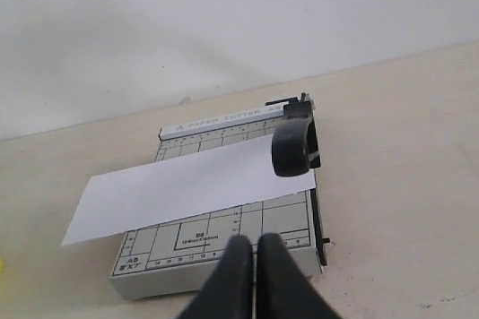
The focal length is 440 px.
Is the paper at x=228, y=176 less than 19 in from where the fingers end?
A) Yes
B) No
Answer: A
